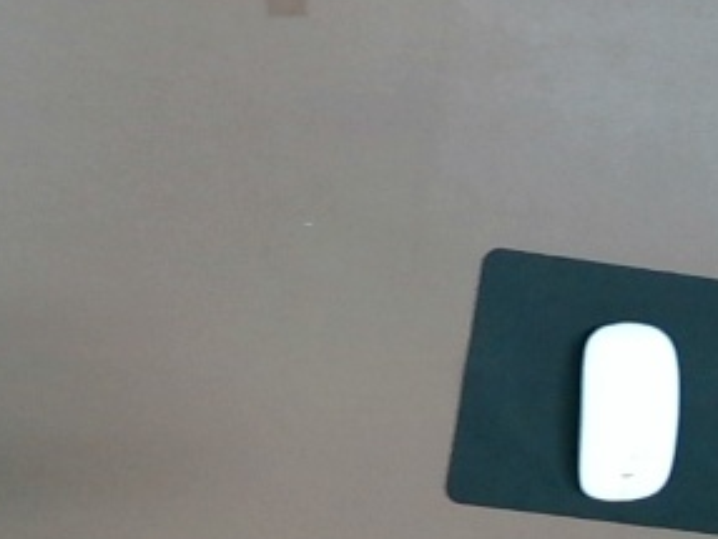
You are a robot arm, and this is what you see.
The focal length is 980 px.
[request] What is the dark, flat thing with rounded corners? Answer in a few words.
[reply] A mouse pad
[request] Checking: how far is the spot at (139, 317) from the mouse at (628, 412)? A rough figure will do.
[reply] Approximately 301 mm
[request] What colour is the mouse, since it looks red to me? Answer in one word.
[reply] White
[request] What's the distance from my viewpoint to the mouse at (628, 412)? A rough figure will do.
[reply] Approximately 589 mm
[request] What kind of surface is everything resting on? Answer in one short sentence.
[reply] Everything is resting on a plain, flat, greyish-brown surface.
